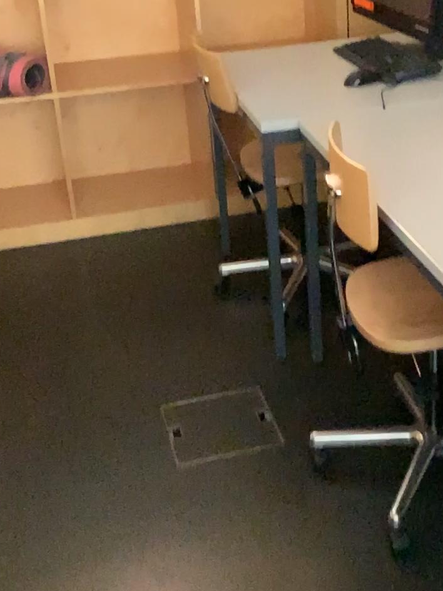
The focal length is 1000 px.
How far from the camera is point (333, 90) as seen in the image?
2.83m

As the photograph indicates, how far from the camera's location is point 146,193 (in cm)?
403

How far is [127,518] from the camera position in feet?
7.79

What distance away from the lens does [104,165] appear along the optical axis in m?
4.14

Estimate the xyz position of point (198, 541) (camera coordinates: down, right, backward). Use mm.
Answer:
(548, -51, -2281)

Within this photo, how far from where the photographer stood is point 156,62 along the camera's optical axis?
381cm

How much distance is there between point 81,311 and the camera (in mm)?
3302

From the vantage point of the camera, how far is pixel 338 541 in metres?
2.24

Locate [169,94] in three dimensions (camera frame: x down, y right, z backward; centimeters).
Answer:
(-82, -21, -409)

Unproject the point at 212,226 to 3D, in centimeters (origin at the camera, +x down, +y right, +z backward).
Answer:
(-26, -3, -375)

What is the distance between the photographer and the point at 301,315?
2.85 metres

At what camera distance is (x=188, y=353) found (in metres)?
3.03
